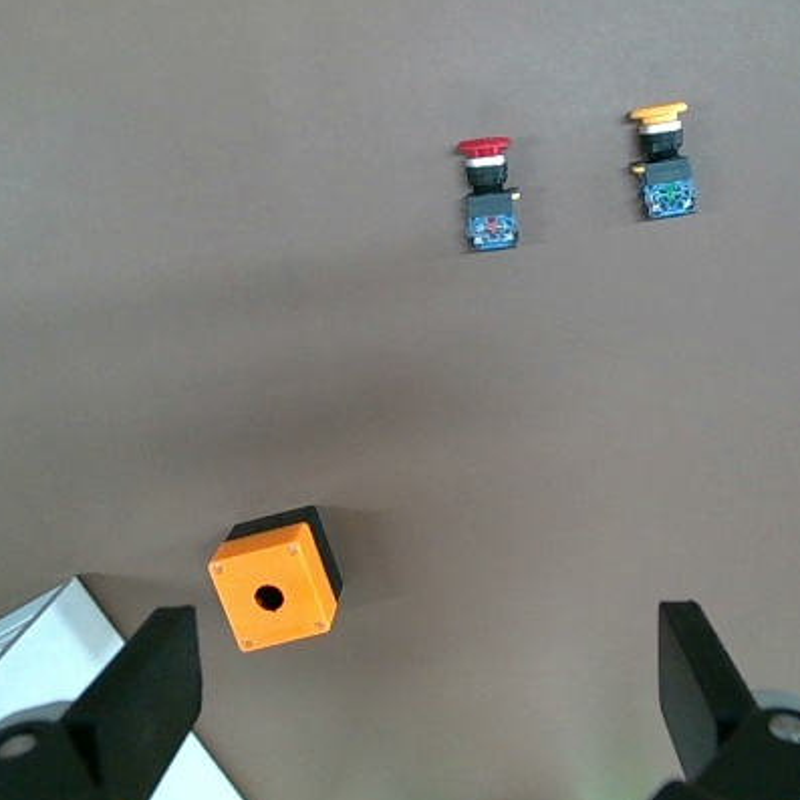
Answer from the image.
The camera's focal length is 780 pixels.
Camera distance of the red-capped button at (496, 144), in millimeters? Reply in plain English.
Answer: The depth of the red-capped button at (496, 144) is 536 mm.
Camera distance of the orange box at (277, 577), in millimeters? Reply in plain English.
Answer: The depth of the orange box at (277, 577) is 573 mm.
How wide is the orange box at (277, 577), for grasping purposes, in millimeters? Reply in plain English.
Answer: The real-world width of the orange box at (277, 577) is close to 87 mm.
